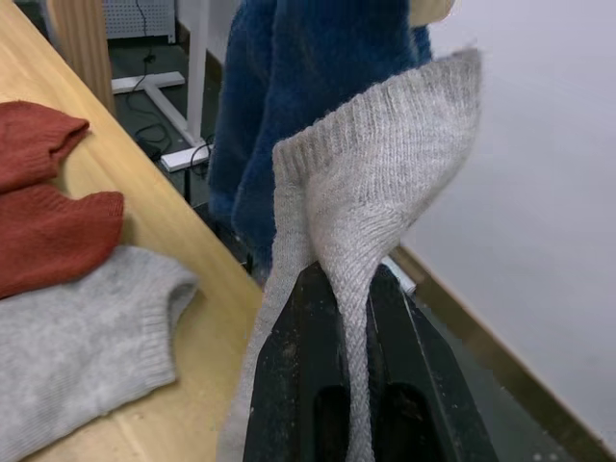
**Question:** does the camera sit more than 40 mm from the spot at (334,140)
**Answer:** yes

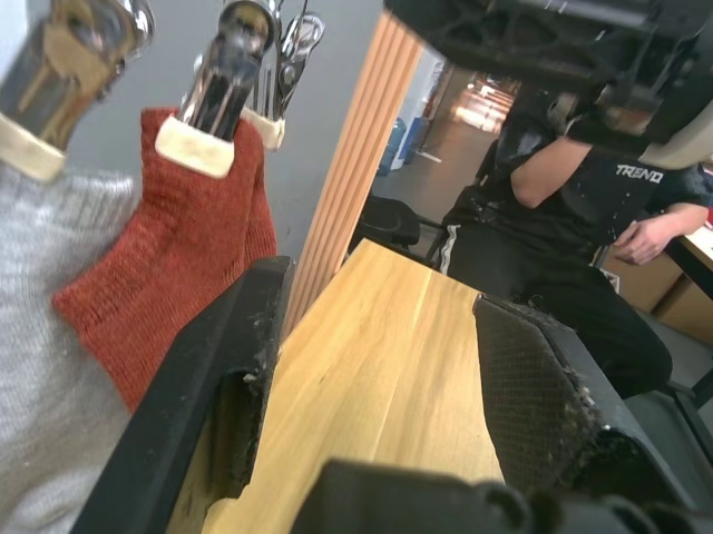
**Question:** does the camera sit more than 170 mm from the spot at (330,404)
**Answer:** yes

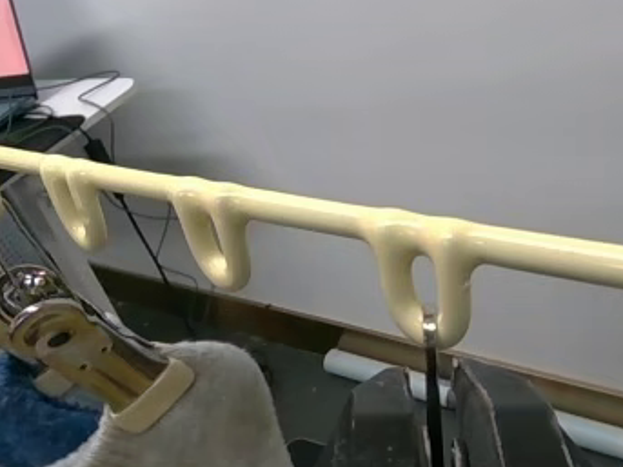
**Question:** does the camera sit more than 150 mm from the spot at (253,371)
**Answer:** yes

